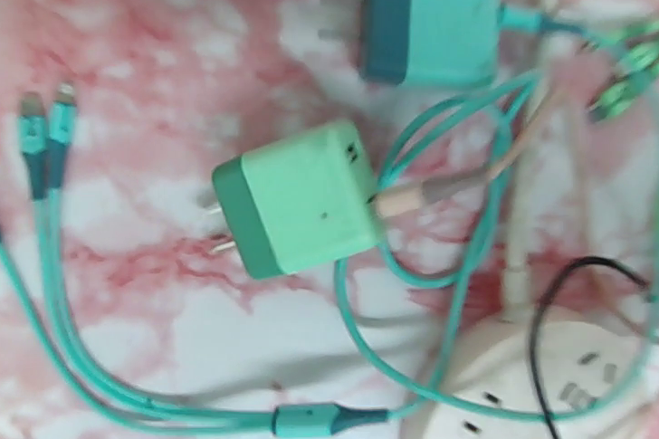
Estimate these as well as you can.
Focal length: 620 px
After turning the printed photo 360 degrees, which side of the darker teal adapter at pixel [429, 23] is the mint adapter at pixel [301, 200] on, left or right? left
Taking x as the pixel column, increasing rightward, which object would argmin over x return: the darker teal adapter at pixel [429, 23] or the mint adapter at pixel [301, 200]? the mint adapter
